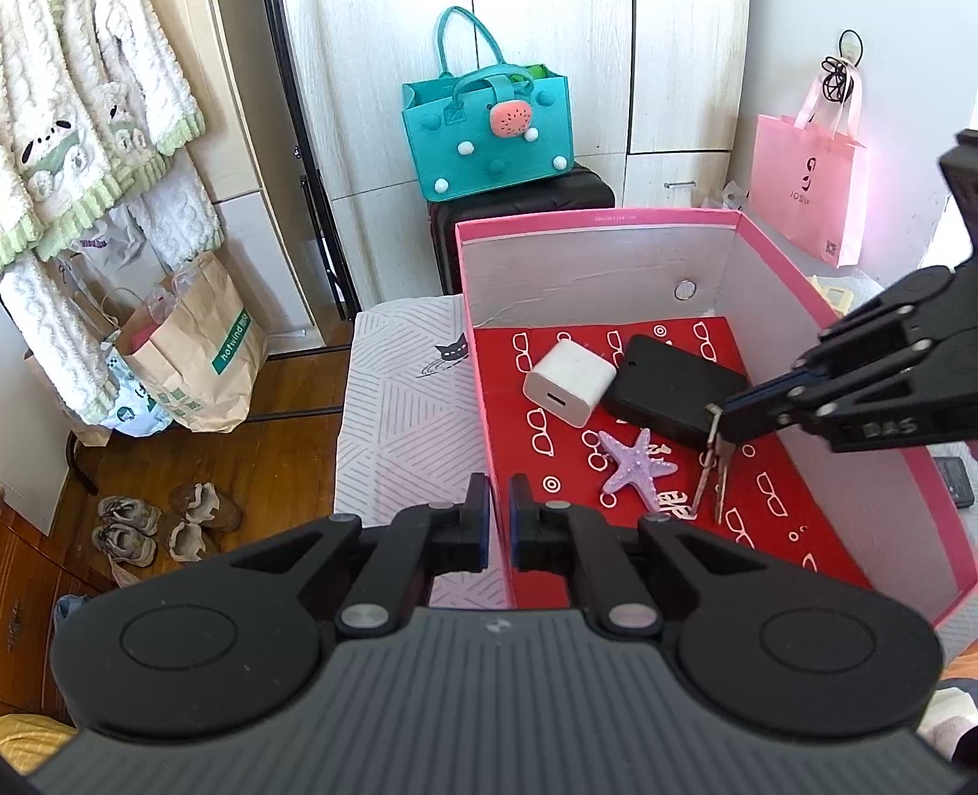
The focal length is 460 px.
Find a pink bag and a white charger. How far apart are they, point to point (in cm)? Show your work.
Pink bag: pixel (807, 183), depth ≈ 73.2 cm
White charger: pixel (568, 382), depth ≈ 25.9 cm
Gap in the image plane ≈ 74.4 cm
Depth gap = 73.2 - 25.9 = 47.3 cm
Distance = √(gap in the image plane² + depth gap²) = √(74.4² + 47.3²) = 88.2 cm
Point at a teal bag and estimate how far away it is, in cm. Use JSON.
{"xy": [489, 134], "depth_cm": 70.6}
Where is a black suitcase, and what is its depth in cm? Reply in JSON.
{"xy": [525, 195], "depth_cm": 80.4}
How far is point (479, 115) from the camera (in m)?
0.67
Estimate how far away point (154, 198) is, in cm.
73.3
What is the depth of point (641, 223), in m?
0.28
